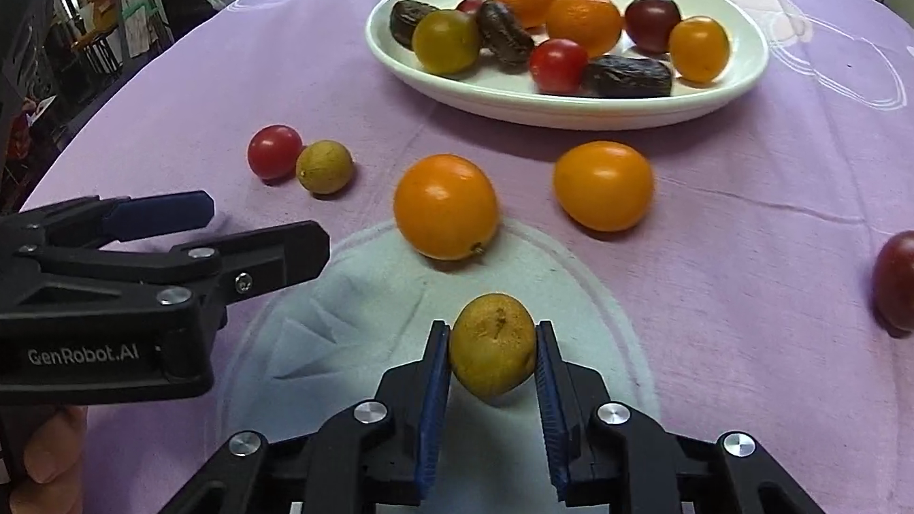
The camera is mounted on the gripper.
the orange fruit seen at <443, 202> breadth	3.7 centimetres
